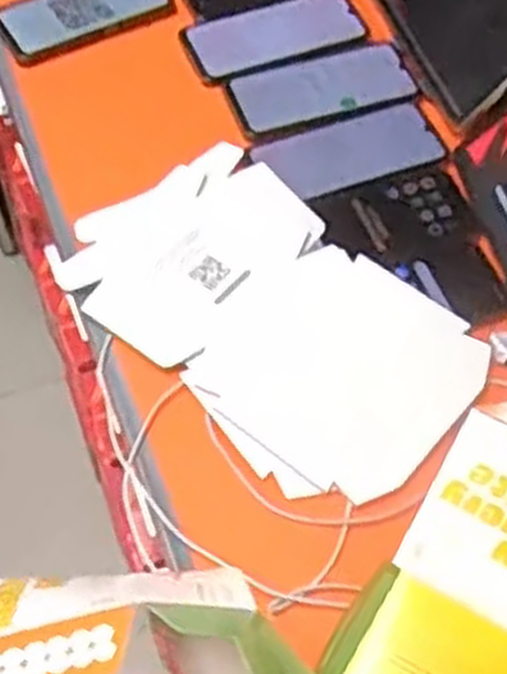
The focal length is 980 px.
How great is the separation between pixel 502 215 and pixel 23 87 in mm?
469

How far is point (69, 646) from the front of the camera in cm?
34.5

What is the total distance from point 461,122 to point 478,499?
0.452 metres

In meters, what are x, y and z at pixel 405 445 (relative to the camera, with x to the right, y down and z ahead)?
(0.112, 0.081, 0.719)

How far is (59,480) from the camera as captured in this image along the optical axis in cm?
181.4

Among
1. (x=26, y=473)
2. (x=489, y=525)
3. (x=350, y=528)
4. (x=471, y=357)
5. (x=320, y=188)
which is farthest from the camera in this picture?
(x=26, y=473)

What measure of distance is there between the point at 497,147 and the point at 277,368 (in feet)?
0.959

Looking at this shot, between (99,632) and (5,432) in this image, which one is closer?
(99,632)

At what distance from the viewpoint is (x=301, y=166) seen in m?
0.891

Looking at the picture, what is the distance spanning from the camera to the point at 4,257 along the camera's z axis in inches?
74.39

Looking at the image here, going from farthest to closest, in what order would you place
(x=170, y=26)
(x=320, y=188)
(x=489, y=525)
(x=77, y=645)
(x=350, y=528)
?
1. (x=170, y=26)
2. (x=320, y=188)
3. (x=350, y=528)
4. (x=489, y=525)
5. (x=77, y=645)

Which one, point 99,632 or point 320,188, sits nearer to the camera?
point 99,632

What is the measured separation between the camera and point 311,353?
30.38 inches

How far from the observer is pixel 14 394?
6.011 feet

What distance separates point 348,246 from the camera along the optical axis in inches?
32.77

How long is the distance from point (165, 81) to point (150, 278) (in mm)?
249

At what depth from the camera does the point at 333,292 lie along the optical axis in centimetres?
80.6

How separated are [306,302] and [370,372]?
8.2 centimetres

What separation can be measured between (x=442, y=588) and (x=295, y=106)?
52.5 centimetres

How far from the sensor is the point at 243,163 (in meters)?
0.895

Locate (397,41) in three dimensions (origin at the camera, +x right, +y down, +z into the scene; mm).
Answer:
(139, -282, 986)

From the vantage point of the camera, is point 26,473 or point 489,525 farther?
point 26,473

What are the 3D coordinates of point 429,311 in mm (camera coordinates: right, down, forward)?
(141, -19, 796)
